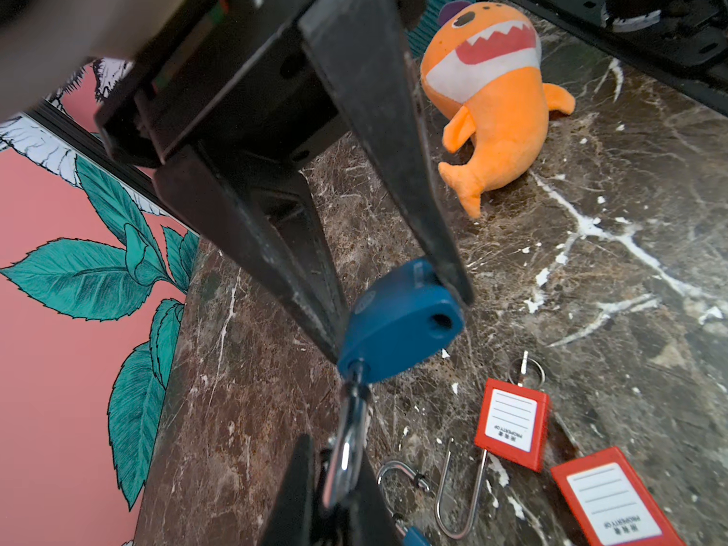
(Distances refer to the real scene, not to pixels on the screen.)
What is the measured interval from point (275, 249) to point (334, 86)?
0.042 metres

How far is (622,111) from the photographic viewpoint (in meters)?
0.319

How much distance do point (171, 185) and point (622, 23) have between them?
0.445 meters

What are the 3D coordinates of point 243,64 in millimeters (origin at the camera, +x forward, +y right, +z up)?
(72, -28, 46)

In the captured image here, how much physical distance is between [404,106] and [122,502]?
60.7 centimetres

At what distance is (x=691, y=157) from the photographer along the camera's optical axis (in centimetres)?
27.2

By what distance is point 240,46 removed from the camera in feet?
0.234

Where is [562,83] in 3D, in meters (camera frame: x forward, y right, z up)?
(0.369, 0.209, 0.191)

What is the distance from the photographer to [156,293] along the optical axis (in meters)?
0.615

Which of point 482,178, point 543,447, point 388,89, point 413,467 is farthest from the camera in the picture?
point 482,178

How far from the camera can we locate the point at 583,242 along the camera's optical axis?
284mm

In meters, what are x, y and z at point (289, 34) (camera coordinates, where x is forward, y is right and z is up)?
(0.071, -0.017, 0.051)

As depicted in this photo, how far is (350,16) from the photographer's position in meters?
0.066

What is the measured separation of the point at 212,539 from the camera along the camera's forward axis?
33.5cm

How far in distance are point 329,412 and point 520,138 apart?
30.6cm

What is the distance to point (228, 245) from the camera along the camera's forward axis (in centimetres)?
8.7

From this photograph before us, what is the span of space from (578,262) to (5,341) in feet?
2.194

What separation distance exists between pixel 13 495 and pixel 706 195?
720 mm

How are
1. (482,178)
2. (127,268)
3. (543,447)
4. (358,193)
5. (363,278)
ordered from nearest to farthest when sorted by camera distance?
(543,447)
(482,178)
(363,278)
(358,193)
(127,268)

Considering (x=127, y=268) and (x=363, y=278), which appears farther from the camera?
(x=127, y=268)

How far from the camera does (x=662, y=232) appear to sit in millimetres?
260

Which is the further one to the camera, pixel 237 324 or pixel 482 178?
pixel 237 324

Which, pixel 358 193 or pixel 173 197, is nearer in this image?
pixel 173 197
